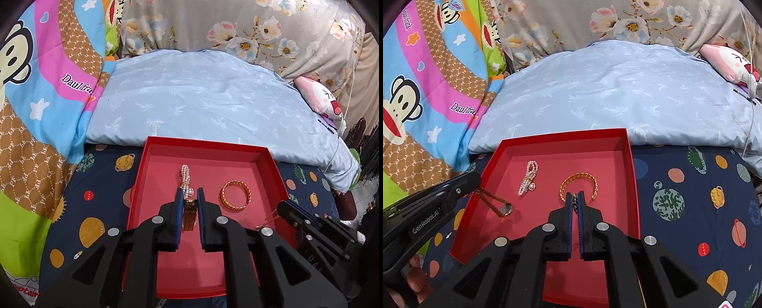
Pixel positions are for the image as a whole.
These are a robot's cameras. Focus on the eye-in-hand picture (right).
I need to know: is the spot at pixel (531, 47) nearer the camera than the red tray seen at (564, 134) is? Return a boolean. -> false
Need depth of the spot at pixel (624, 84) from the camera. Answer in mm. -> 384 millimetres
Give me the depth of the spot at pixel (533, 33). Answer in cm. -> 72.7 centimetres
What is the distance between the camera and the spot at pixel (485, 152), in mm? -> 372 millimetres
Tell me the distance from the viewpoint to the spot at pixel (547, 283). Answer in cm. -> 13.6 centimetres
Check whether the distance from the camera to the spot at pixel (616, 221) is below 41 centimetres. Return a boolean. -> true
